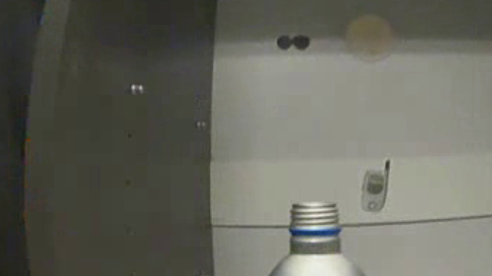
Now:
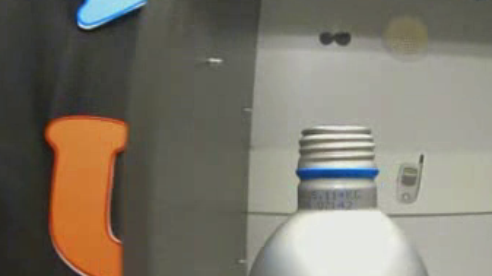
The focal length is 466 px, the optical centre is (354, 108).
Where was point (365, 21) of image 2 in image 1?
[325, 22]
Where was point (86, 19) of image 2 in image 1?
hidden
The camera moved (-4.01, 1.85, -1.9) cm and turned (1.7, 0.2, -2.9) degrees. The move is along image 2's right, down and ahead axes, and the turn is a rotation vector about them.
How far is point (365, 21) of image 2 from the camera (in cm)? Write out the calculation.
Match in image 1: (325, 22)
Lens distortion: too large to triangulate
Estimated depth ≈ 50.8 cm
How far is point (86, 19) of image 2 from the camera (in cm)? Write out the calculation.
Match in image 1: hidden, so can't triangulate
Estimated depth ≈ 69.6 cm
